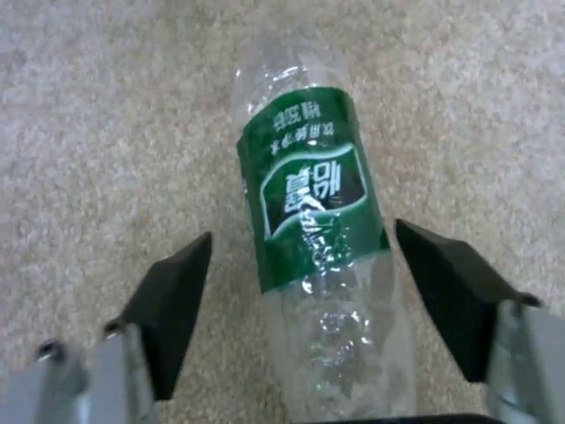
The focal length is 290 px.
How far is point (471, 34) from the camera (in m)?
0.218
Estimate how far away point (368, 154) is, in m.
0.182
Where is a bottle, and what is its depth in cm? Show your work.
Pixel: (332, 209)
Edge pixels: (253, 235), (379, 213)
Size in the image = sqrt((379 - 253)**2 + (235 - 213)**2) = 128 px
True size ~ 5.6 cm
Distance = focal length * true size / size in the image = 290 * 5.6 / 128 = 12.7 cm
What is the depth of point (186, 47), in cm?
18.9
